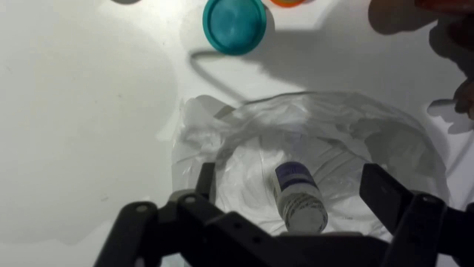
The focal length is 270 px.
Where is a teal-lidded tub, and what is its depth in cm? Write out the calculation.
Location: (234, 26)
Opposite edges: (203, 27), (266, 27)
Apparent size = 266 - 203 = 63 px
Physical size: about 5.0 cm
Distance = focal length * physical size / apparent size = 270 * 5.0 / 63 = 21.4 cm
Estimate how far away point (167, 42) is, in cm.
27.1
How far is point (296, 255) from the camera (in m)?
0.076
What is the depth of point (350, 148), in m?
0.294
